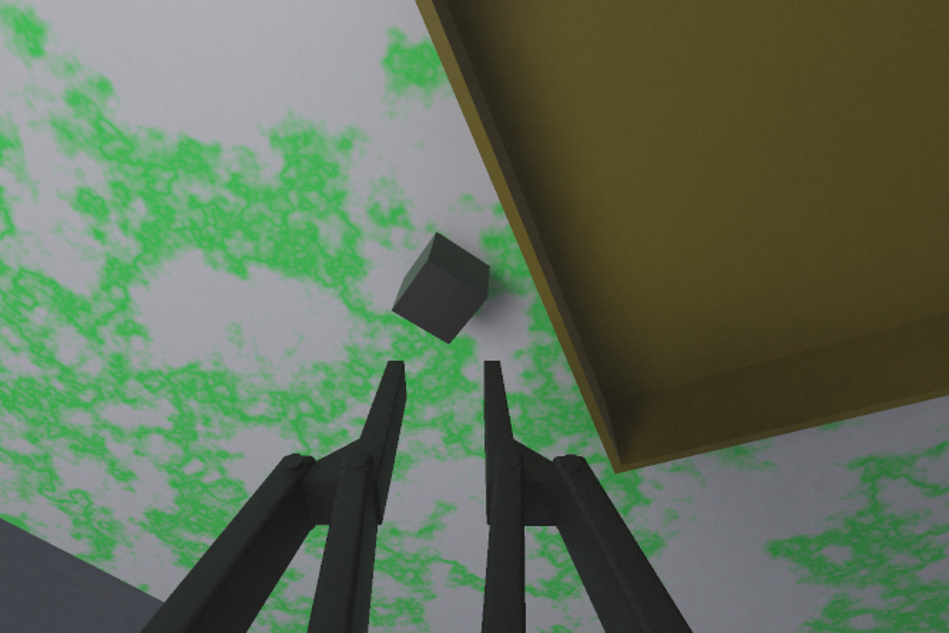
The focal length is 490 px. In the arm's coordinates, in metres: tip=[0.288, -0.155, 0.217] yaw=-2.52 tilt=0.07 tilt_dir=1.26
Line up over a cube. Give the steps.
Cube: at (443, 288)
Where the gripper would land: (468, 235)
Gap right in the image: about -0.009 m
Gap up in the image: about -0.013 m
Image right, in the arm's axes = (cos(yaw), sin(yaw)) = (cos(-2.52), sin(-2.52)) = (-0.813, -0.582)
Image up, in the arm's axes = (-sin(yaw), cos(yaw)) = (0.582, -0.813)
Move = gap right * image right + gap up * image up = -0.009 * (-0.813, -0.582) + (-0.013) * (0.582, -0.813) = (0.000, 0.016) m
New position = tip + move = (0.288, -0.155) + (0.000, 0.016) = (0.288, -0.139) m
Length of the move = sqrt(0.000^2 + 0.016^2) = 0.016 m
Lined up before the move (within 0.02 m)? 0.016 < 0.02, so yes
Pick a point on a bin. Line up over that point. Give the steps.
Bin: at (775, 171)
Where the gripper would land: (468, 235)
Gap right in the image: about 0.148 m
Gap up in the image: about 0.038 m
Image right, in the arm's axes = (cos(yaw), sin(yaw)) = (cos(-2.52), sin(-2.52)) = (-0.813, -0.582)
Image up, in the arm's axes = (-sin(yaw), cos(yaw)) = (0.582, -0.813)
Move = gap right * image right + gap up * image up = 0.148 * (-0.813, -0.582) + 0.038 * (0.582, -0.813) = (-0.098, -0.117) m
New position = tip + move = (0.288, -0.155) + (-0.098, -0.117) = (0.190, -0.272) m
Length of the move = sqrt((-0.098)^2 + (-0.117)^2) = 0.153 m
Lined up before the move (within 0.02 m)? 0.153 >= 0.02, so no
